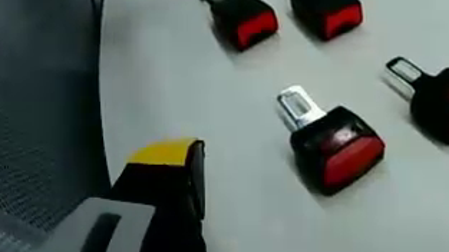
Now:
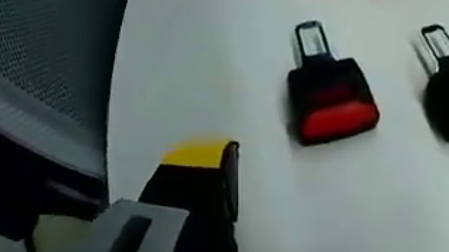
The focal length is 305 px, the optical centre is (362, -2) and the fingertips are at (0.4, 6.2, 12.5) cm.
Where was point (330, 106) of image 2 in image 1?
[340, 151]
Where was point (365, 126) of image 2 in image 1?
[376, 158]
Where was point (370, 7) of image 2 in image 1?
[333, 62]
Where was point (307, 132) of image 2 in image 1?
[328, 181]
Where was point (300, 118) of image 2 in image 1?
[317, 171]
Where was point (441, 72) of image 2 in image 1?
[417, 93]
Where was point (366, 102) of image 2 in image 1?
[370, 136]
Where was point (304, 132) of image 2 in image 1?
[326, 182]
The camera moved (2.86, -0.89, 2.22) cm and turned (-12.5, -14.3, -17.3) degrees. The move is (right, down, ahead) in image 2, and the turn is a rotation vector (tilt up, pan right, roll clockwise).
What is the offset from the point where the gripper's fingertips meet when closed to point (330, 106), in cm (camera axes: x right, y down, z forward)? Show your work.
In image 1: (340, 151)
Lens distortion: too large to triangulate
Estimated depth: about 16.7 cm
Right of the camera: about -1.9 cm
Down from the camera: about 6.2 cm
From the fingertips = (right, down, depth) - fingertips = (-1.9, 6.2, 16.7) - (0.4, 6.2, 12.5) = (-2.3, 0.0, 4.2) cm
Is that point where the fingertips would close? no
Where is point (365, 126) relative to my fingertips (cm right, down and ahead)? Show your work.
In image 1: (376, 158)
Lens distortion: too large to triangulate
Estimated depth: about 17.4 cm
Right of the camera: about 0.1 cm
Down from the camera: about 7.8 cm
From the fingertips = (right, down, depth) - fingertips = (0.1, 7.8, 17.4) - (0.4, 6.2, 12.5) = (-0.3, 1.6, 4.9) cm
Is that point where the fingertips would close? no
